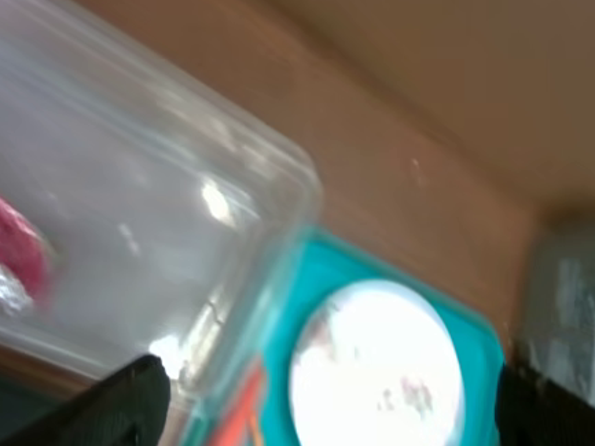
Please report the distance between the lens and the point at (504, 353). No need to be exact. -> Approx. 50 centimeters.
So how far away from us is the point at (489, 54) in this picture? No need to be exact. -> Approx. 42 centimeters.
Which is the far one, the point at (158, 378) or the point at (547, 209)? -> The point at (547, 209).
The point at (155, 302) closer than 80 centimeters to the lens? -> Yes.
Tell me the distance between the camera and the point at (474, 55). No need to be exact. -> Approx. 43 centimeters.
Camera-to-point at (121, 260) range? No need to be exact. -> Approx. 36 centimeters.
